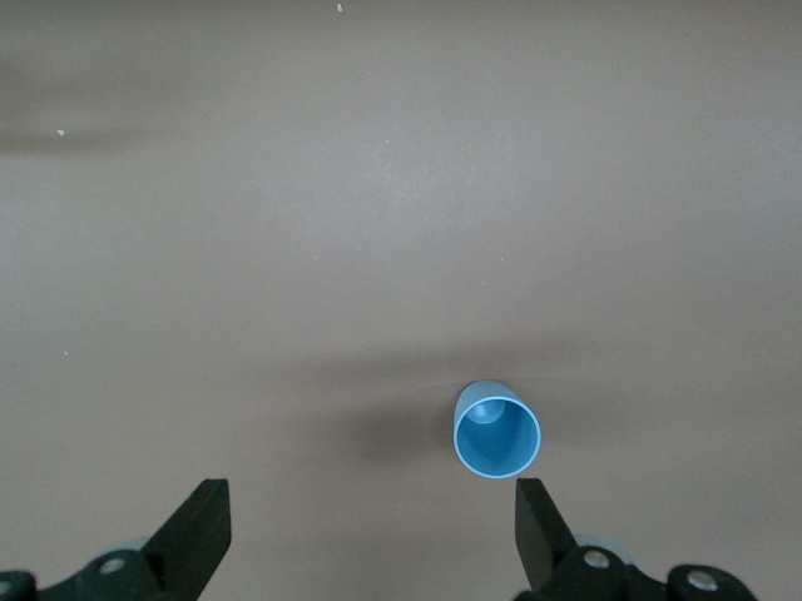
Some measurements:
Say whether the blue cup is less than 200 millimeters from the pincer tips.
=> nope
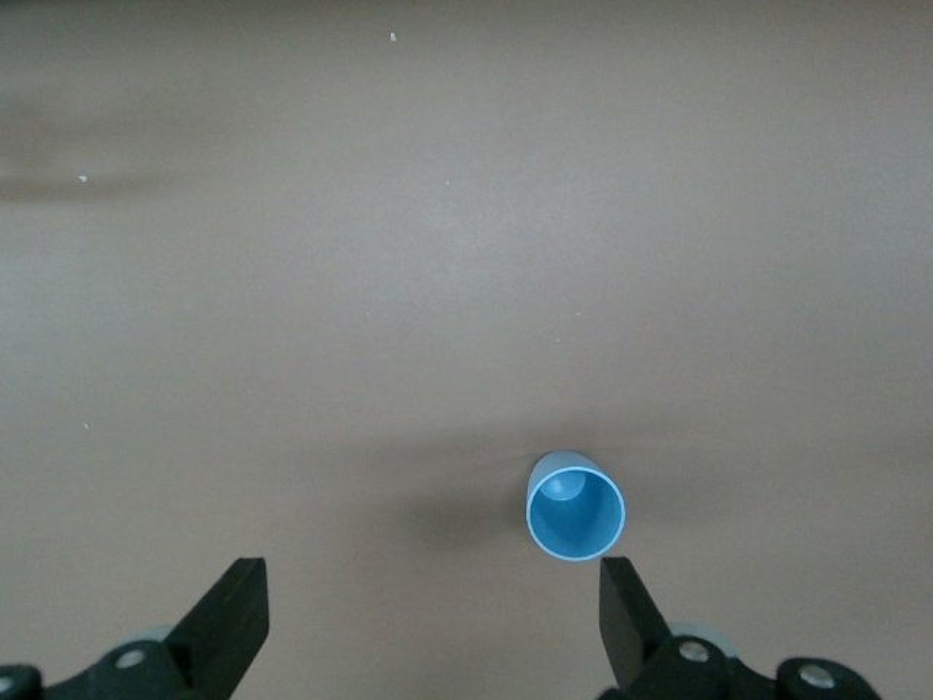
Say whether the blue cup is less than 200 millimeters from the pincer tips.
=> nope
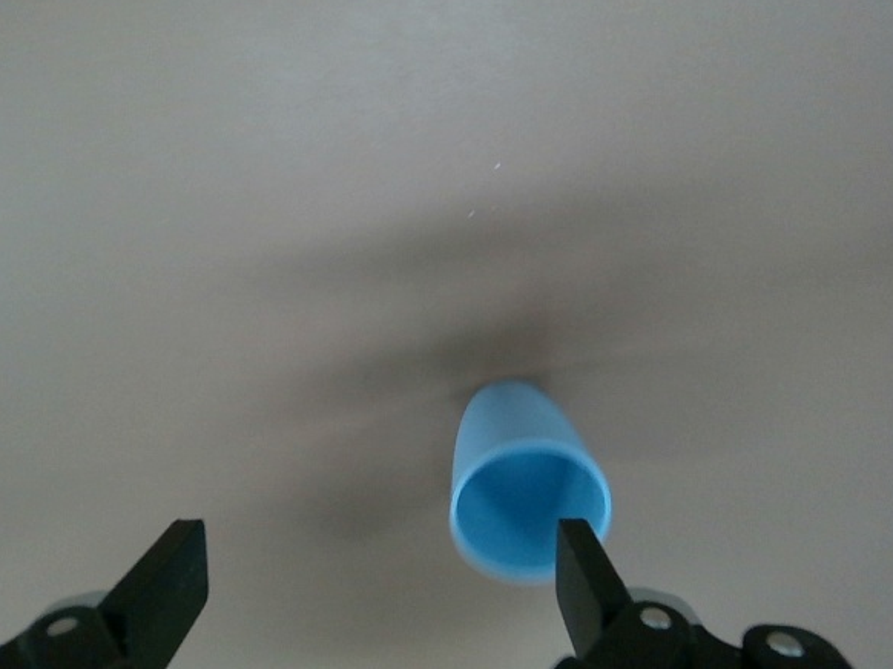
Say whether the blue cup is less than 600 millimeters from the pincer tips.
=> yep
